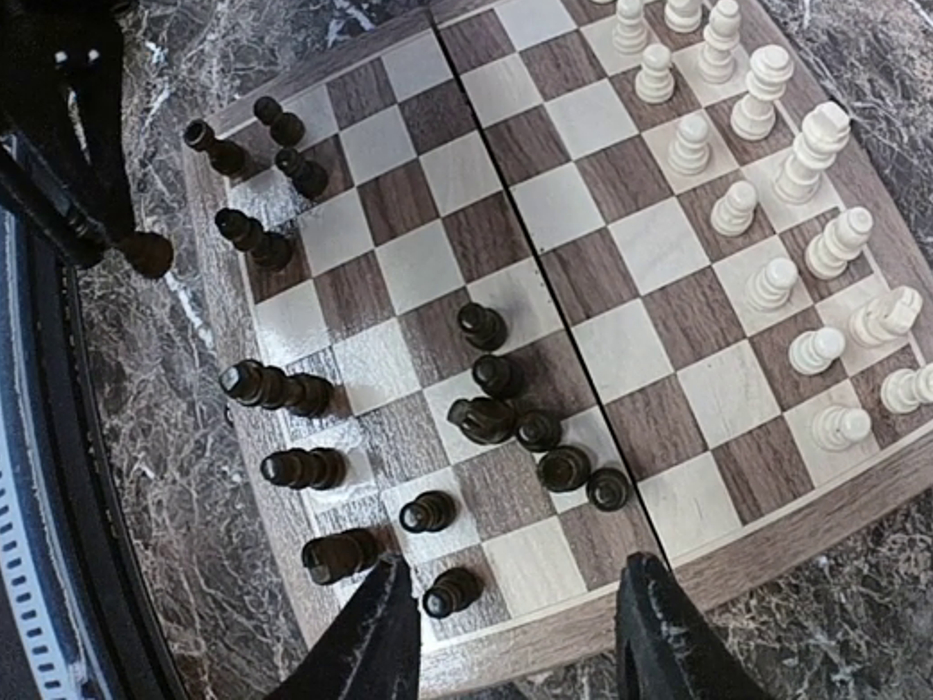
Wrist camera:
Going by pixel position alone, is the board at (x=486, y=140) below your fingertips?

No.

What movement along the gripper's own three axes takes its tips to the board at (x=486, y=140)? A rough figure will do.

Left by 0.01 meters, then up by 0.03 meters, then forward by 0.19 meters.

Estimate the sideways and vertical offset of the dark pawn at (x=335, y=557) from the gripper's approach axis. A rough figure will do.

Left by 0.06 meters, then down by 0.08 meters.

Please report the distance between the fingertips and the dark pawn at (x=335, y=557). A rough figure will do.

Approximately 0.12 meters.

